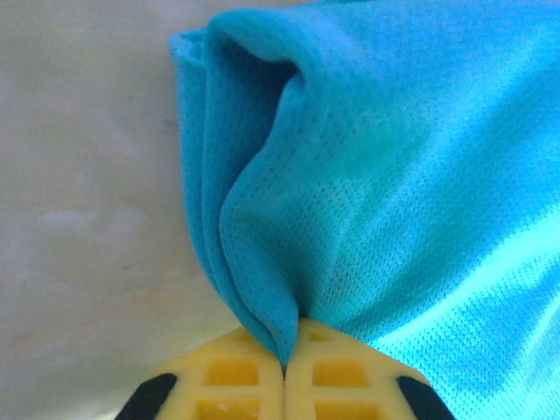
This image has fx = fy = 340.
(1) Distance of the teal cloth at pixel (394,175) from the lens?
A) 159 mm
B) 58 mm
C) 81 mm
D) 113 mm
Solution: C)
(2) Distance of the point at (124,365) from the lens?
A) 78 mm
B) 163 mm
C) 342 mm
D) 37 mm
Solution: A)
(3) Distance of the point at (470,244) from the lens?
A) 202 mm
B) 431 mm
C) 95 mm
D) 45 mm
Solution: C)
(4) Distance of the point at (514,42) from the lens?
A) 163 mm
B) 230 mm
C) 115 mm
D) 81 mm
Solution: D)
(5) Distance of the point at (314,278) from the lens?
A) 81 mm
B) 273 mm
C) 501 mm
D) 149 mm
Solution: A)
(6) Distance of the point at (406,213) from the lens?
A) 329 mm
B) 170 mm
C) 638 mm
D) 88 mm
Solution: D)
